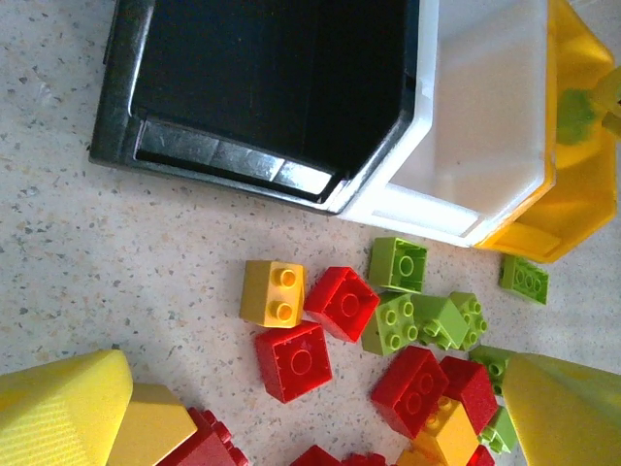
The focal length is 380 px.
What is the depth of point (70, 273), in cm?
16.0
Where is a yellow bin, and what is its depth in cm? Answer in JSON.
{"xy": [561, 217], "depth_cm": 32.5}
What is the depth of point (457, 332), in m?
0.254
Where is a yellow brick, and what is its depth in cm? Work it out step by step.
Position in the image: (273, 298)
Edges: (269, 326), (277, 262)
Size in the image = √((277 - 269)² + (326 - 262)²) = 64 px
True size ≈ 3.0 cm
Distance = focal length × true size / size in the image = 380 × 3.0 / 64 = 17.8 cm
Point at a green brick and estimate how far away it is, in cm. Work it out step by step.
Position in the image: (398, 259)
Edges: (370, 260), (424, 268)
Size in the image = √((424 - 370)² + (268 - 260)²) = 55 px
True size ≈ 3.7 cm
Distance = focal length × true size / size in the image = 380 × 3.7 / 55 = 25.6 cm
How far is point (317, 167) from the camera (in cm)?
18.1
